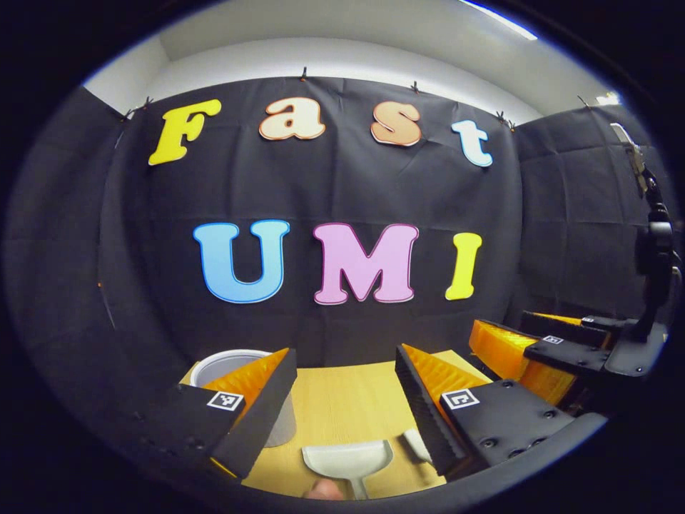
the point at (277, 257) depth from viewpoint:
23.1 in
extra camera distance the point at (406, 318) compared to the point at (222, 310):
3.7 in
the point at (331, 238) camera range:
24.0 in
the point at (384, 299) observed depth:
25.6 in
